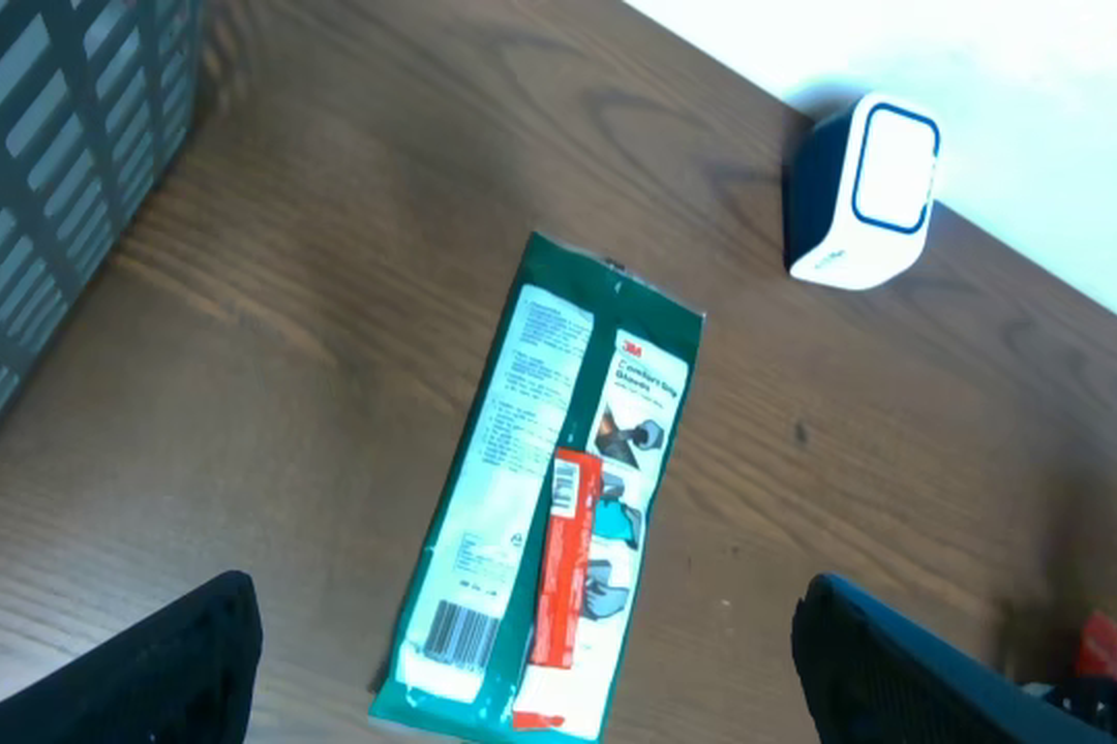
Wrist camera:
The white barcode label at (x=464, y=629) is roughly 3.6 cm across.
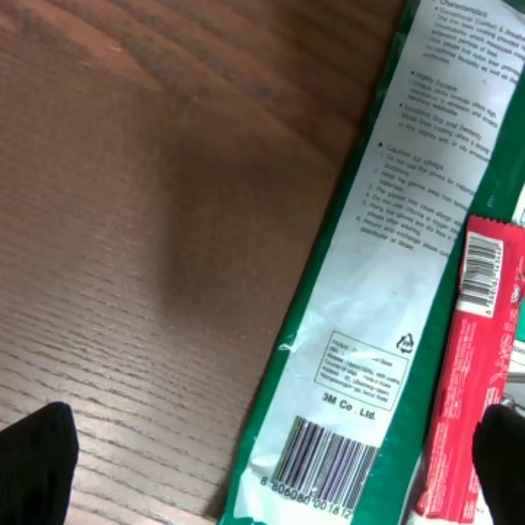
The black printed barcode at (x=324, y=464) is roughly 3.5 cm across.
